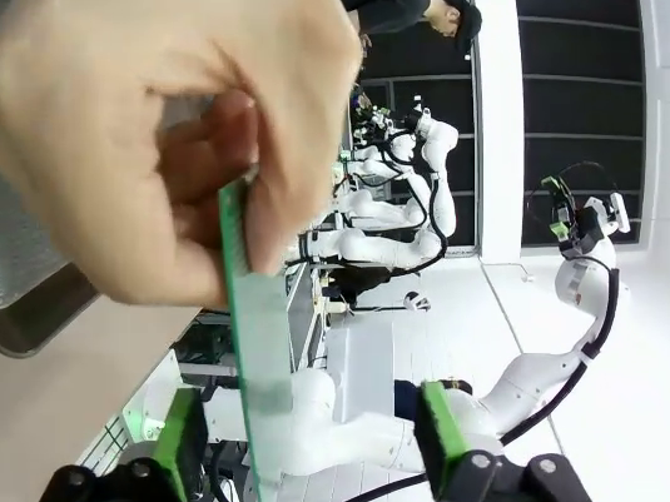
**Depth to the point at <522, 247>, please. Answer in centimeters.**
Looks like 603 cm.

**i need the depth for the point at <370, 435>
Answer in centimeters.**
Maybe 83 cm.

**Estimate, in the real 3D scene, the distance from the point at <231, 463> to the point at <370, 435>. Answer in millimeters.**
Just about 387 mm.

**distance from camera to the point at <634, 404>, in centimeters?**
The camera is 312 cm from the point at <634, 404>.

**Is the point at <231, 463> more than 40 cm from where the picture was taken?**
yes

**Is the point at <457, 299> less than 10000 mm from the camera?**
yes

